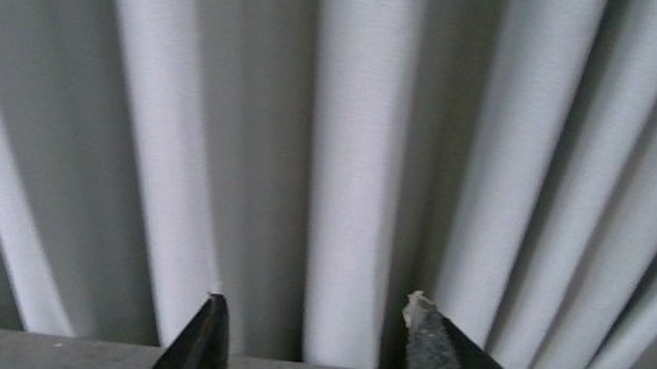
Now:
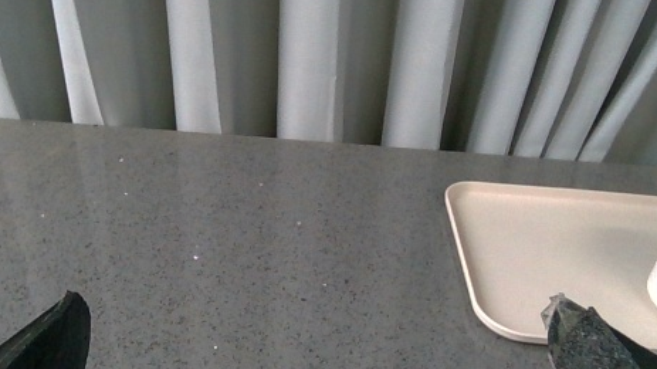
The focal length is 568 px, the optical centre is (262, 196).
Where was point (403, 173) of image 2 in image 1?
out of view
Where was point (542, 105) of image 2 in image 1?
[521, 329]
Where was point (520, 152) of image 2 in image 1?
out of view
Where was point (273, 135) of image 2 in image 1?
[153, 331]
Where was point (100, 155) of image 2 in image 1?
out of view
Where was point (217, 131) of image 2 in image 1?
[70, 334]
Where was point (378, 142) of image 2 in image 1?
[296, 344]
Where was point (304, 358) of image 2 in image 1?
out of view
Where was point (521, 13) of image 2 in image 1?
[484, 218]
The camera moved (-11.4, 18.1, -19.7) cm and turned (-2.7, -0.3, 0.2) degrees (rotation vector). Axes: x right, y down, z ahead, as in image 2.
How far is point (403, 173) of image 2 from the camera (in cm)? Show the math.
Same point in image 1: out of view, so can't triangulate
Estimated depth: about 63.3 cm
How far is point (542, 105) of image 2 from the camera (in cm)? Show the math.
Same point in image 1: (521, 329)
Lens distortion: small
Without the rotation = (521, 329) rotated by (2.7, 0.3, -0.2) degrees = (522, 300)
Shift in y = 300 - 105 = 195 px
Pixels from centre = 300 - 196 = 104 px
Depth = (focal length * move down - pixels from centre * move ahead) / shift = (568 * 18.1 - 104 * (-19.7)) / 195 = (10280.8 - (-2048.8)) / 195 = 12329.6 / 195 = 63.2 cm
